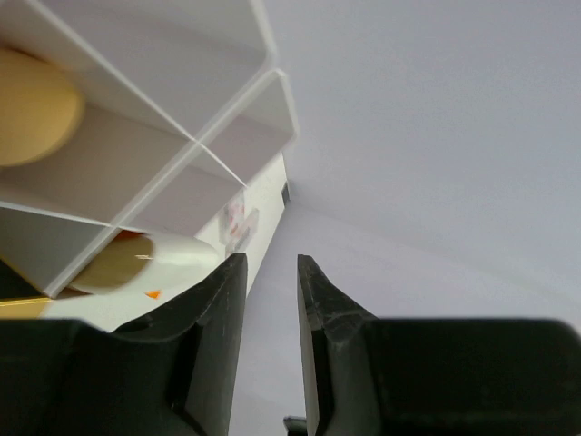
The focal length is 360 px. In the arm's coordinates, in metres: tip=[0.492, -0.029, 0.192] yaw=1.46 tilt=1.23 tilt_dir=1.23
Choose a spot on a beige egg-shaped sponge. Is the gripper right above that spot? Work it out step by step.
Beige egg-shaped sponge: pixel (41, 104)
Where the gripper would land: (99, 201)
Offset right in the image ≈ 0.007 m (as if seen from straight overhead; perspective puts the point's pixel left of the landing spot)
Offset up in the image ≈ 0.055 m
Image right, in the arm's axes = (cos(yaw), sin(yaw)) = (cos(1.46), sin(1.46)) = (0.111, 0.994)
Image up, in the arm's axes = (-sin(yaw), cos(yaw)) = (-0.994, 0.111)
Move = offset right × image right + offset up × image up = 0.007 × (0.111, 0.994) + 0.055 × (-0.994, 0.111) = (-0.054, 0.013) m
Goal = tip + move = (0.492, -0.029) + (-0.054, 0.013) = (0.438, -0.016) m
Length of the move = √((-0.054)² + 0.013²) = 0.056 m
Lined up (within 0.02 m)? 0.056 ≥ 0.02, so no
